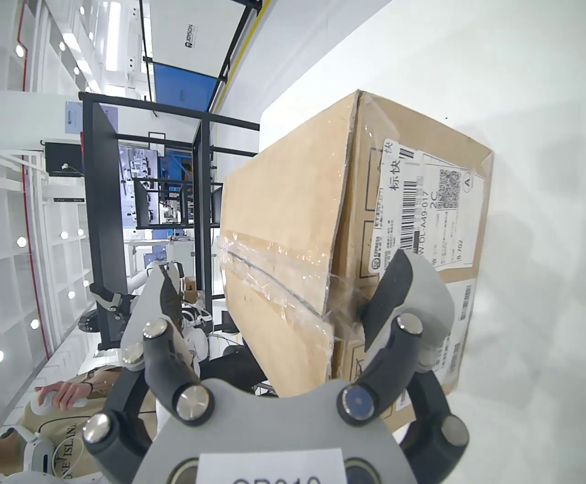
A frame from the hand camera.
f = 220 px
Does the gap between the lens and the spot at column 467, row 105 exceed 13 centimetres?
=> yep
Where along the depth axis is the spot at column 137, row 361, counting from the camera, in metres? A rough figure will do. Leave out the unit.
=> 0.07
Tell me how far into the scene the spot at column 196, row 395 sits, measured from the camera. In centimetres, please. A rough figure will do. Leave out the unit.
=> 6
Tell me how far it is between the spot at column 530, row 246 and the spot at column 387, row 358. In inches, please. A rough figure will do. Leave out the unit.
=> 8
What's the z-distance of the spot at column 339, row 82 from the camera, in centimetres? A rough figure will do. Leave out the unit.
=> 35
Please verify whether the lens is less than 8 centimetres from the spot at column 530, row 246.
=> nope
